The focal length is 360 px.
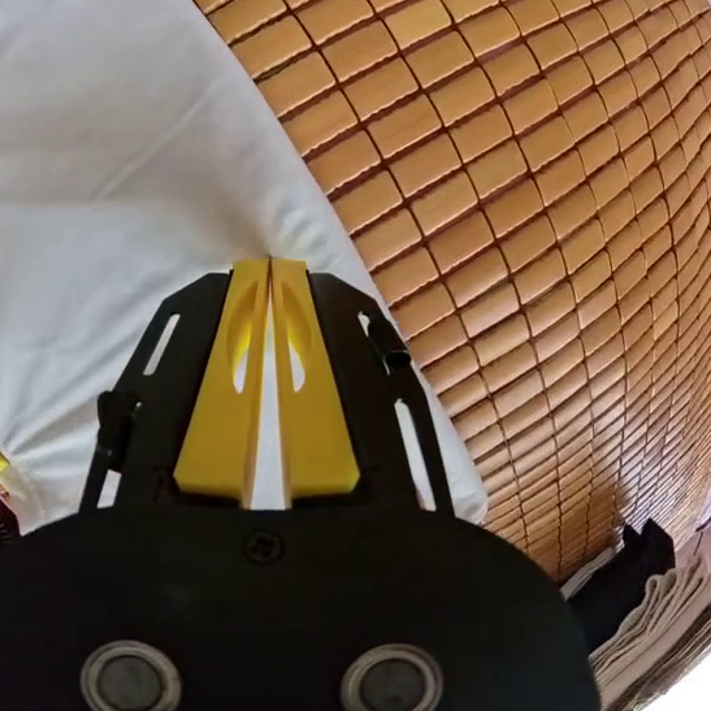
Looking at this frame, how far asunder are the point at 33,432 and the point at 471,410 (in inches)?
11.70

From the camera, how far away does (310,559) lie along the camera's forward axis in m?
0.05

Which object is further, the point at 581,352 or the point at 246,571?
the point at 581,352

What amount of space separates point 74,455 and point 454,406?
0.836 feet

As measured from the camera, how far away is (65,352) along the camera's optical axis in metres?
0.17

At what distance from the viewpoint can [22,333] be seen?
0.530 feet

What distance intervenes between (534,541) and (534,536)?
10 mm

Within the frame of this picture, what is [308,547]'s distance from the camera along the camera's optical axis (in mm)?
52

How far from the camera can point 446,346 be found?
0.702 feet

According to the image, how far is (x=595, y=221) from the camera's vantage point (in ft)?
0.65

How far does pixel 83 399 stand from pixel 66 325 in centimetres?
5.0

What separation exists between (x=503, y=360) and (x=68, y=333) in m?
0.26

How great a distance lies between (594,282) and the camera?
0.722 feet

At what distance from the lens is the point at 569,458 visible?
292 millimetres

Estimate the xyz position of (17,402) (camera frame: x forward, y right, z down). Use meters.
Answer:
(0.181, -0.222, 0.048)

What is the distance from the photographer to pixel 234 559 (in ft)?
0.16

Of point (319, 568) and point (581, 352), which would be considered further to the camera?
point (581, 352)

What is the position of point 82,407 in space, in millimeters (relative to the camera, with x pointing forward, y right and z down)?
(189, -166, 42)

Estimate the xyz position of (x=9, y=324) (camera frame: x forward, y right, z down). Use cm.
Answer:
(15.8, -20.7, -0.6)
